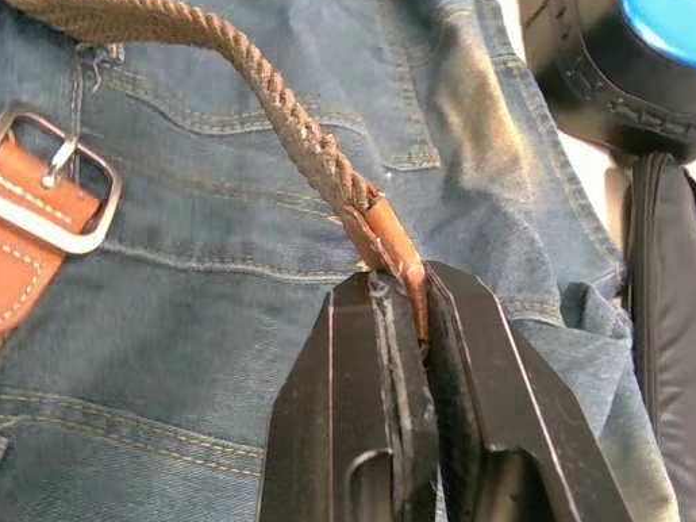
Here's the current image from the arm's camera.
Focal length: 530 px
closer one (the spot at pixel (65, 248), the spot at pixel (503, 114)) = the spot at pixel (65, 248)
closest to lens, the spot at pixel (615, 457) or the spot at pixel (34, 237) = the spot at pixel (34, 237)
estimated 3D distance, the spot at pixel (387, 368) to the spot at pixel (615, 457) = 218 mm
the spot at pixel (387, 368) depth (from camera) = 67 mm
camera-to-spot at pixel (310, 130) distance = 94 mm
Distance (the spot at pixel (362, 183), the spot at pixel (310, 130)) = 15 mm
